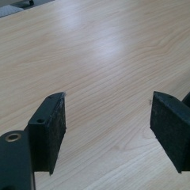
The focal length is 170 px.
the spot at pixel x=104, y=99 camera depth:
248 millimetres.
depth of the spot at pixel x=137, y=82:
264 millimetres.
viewer distance to the spot at pixel x=24, y=35:
384 millimetres.
